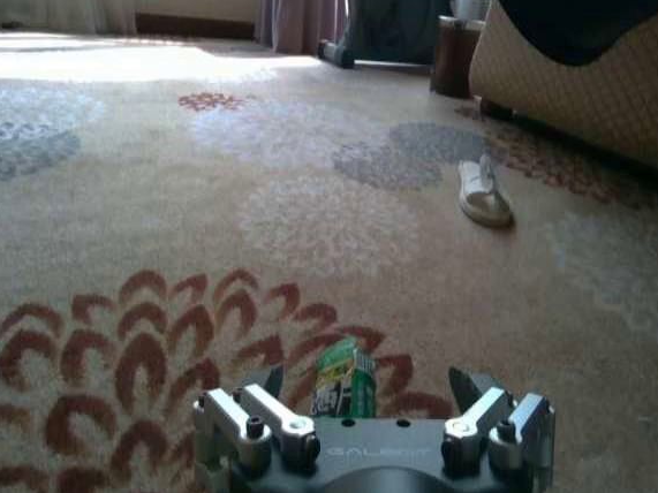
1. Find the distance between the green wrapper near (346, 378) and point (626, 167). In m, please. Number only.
1.18
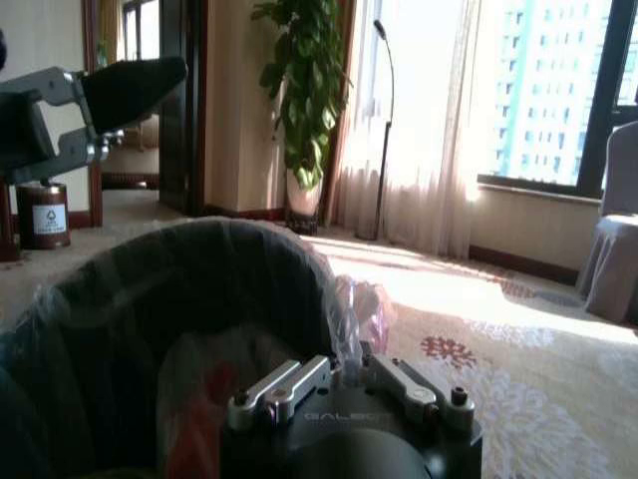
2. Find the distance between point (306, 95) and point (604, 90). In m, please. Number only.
2.19
